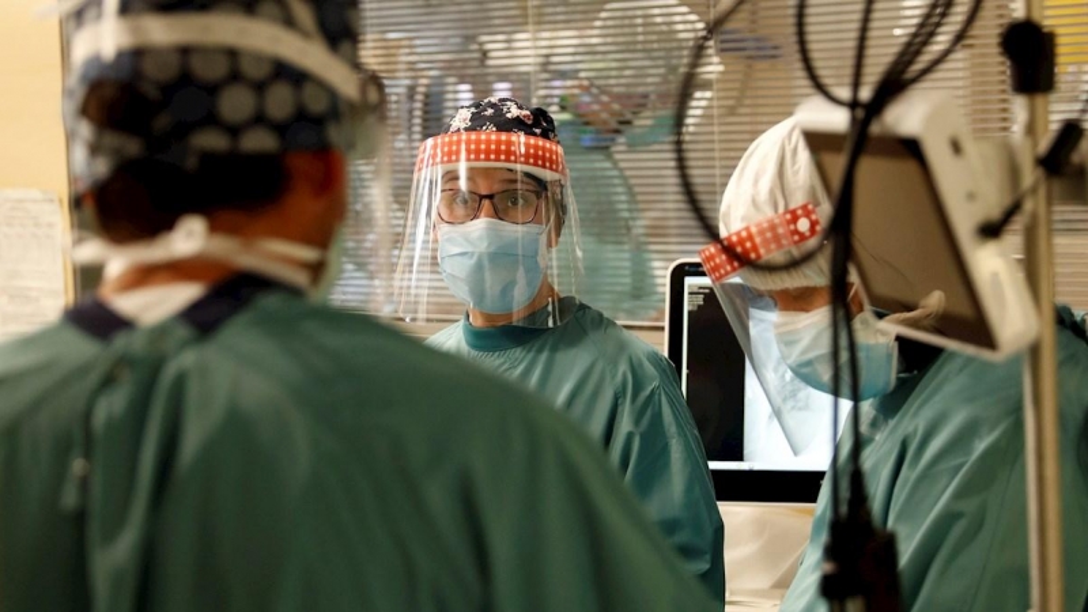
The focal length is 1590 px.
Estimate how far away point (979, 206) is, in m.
1.301
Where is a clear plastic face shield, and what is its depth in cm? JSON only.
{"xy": [796, 332], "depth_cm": 178.3}
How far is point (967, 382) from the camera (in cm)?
161.7
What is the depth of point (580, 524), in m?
1.203
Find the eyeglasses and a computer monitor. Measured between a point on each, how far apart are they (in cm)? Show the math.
Eyeglasses: pixel (499, 204), depth ≈ 215.6 cm
Computer monitor: pixel (739, 401), depth ≈ 243.8 cm
Difference across the image ≈ 45.9 cm
Depth difference = 243.8 − 215.6 = 28.2 cm
Straight-line distance = √(difference across the image² + depth difference²) = √(45.9² + 28.2²) = 53.9 cm
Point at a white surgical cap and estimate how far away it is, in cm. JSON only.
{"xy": [775, 195], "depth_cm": 170.0}
